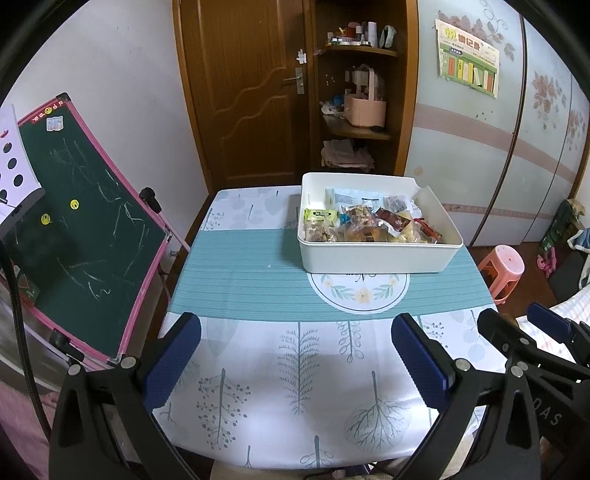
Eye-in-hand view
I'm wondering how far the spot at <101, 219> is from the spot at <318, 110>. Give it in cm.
136 cm
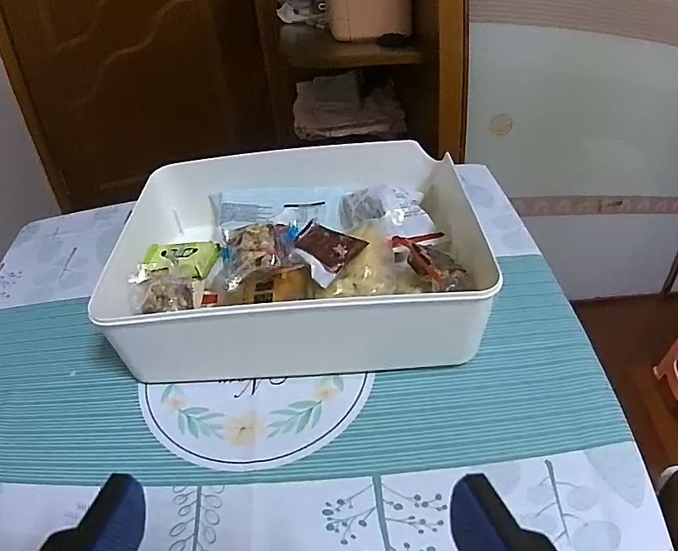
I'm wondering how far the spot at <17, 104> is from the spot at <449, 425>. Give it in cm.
171 cm
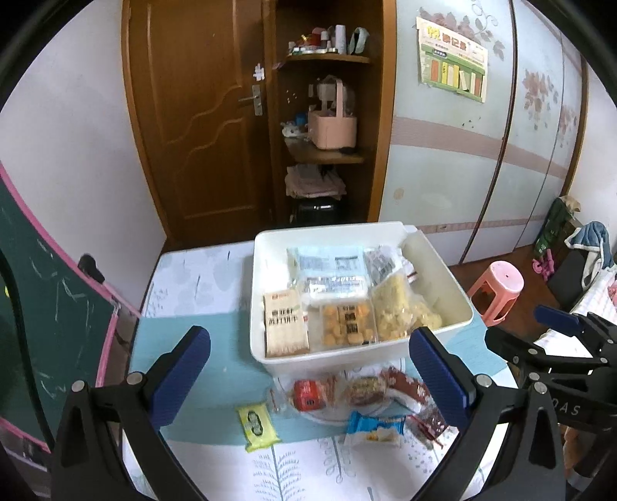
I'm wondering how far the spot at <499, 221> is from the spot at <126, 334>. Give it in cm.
226 cm
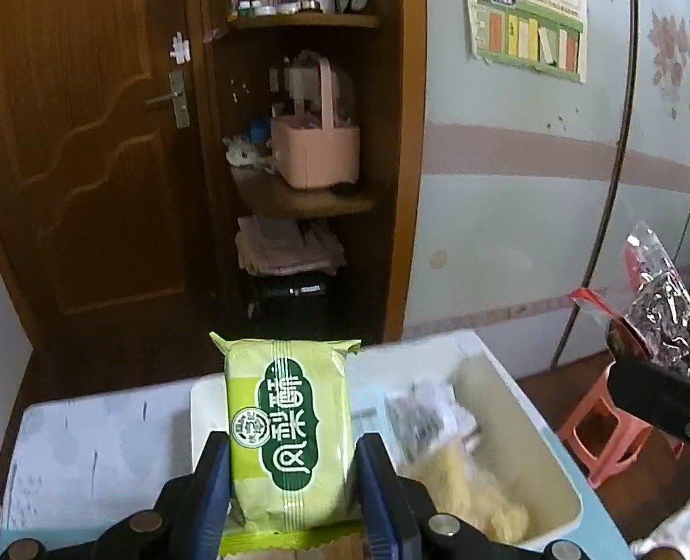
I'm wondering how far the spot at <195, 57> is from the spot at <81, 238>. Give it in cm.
74 cm
